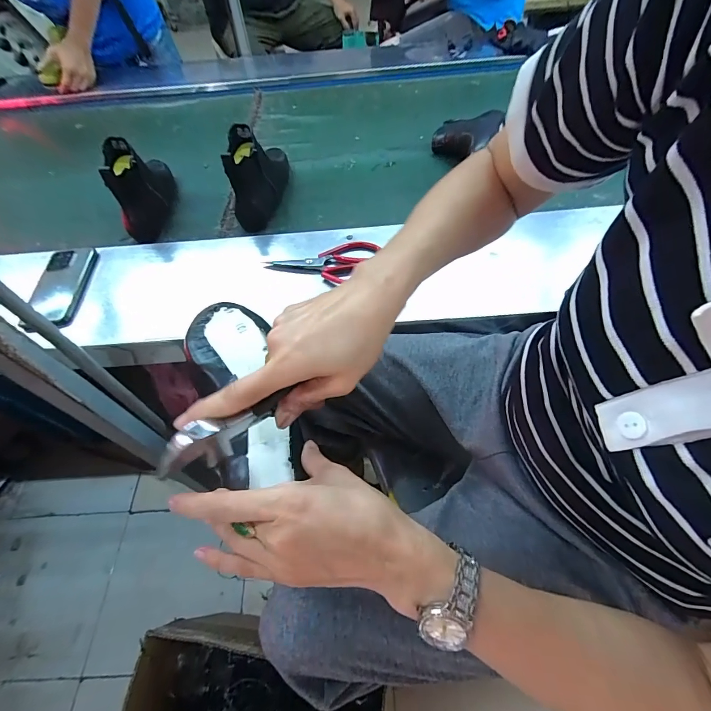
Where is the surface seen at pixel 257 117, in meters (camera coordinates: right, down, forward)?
(-0.276, -0.671, 0.995)

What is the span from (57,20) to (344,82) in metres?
0.949

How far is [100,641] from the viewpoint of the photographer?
95.1 cm

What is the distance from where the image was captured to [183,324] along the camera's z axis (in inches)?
24.06

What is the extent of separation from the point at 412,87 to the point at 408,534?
1268mm

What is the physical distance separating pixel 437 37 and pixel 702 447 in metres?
1.492

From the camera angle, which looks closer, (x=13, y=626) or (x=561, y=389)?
(x=561, y=389)

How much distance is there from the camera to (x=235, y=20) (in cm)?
128.3

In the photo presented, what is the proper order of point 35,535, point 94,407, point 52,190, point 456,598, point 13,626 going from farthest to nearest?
1. point 35,535
2. point 13,626
3. point 52,190
4. point 94,407
5. point 456,598

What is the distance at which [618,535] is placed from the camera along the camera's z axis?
0.318m

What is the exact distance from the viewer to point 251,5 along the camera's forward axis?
1409 millimetres

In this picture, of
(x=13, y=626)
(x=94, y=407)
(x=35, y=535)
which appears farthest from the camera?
(x=35, y=535)

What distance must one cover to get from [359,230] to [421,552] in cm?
54.4

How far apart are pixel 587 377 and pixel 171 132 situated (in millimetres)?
1145

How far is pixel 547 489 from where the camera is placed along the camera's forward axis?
13.99 inches

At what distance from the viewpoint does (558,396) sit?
0.375m

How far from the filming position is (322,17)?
5.159 ft

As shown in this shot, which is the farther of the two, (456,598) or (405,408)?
(405,408)

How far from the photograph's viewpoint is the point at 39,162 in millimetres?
891

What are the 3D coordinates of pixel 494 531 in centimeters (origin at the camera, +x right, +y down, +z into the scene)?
(14.3, 18.1, 36.2)

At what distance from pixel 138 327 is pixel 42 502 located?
3.318ft

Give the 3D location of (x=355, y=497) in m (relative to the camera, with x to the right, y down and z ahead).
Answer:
(0.000, 0.092, 0.227)

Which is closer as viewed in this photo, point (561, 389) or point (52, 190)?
point (561, 389)
